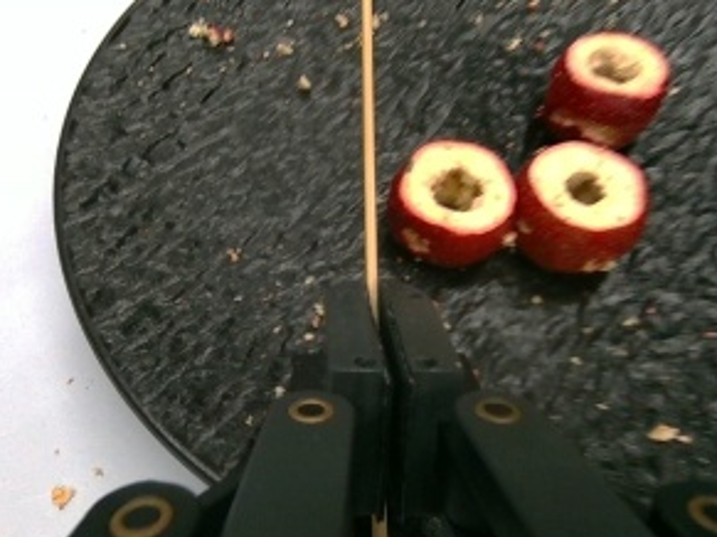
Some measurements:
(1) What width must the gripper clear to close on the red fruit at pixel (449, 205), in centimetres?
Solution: 2.8 cm
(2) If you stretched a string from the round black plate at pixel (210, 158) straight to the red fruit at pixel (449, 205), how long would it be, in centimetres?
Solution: 6.3 cm
